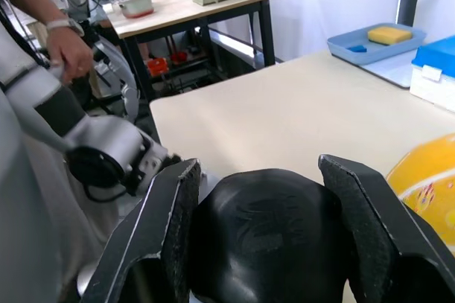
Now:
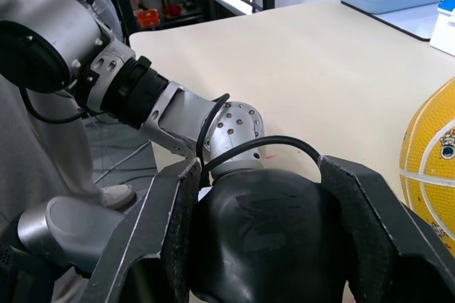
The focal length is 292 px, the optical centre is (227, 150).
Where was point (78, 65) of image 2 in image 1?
[131, 169]
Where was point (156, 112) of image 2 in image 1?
hidden
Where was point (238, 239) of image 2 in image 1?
on the gripper
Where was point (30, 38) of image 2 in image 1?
[102, 157]
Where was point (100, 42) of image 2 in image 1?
[144, 148]
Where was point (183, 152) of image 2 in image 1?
hidden
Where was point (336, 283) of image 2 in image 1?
on the gripper
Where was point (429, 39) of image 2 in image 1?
[409, 88]
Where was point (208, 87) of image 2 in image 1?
[224, 150]
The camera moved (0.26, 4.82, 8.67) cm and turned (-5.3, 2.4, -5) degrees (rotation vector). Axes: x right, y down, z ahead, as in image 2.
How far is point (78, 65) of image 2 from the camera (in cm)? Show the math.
Same point in image 1: (131, 169)
Lens distortion: small
Corrected for the turn = (131, 169) rotated by (5.3, -2.4, 5) degrees = (117, 133)
Parallax in y = 133 - 65 = 68 px
Pixels from centre = 133 - 150 = -17 px
Depth = (focal length * move down - pixels from centre * move ahead) / parallax = (292 * 4.82 - (-17) * 8.67) / 68 = (1407.44 - (-147.39)) / 68 = 1554.83 / 68 = 22.9 cm
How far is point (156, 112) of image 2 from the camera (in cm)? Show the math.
Same point in image 1: hidden, so can't triangulate
Depth by eye ~ 26.1 cm
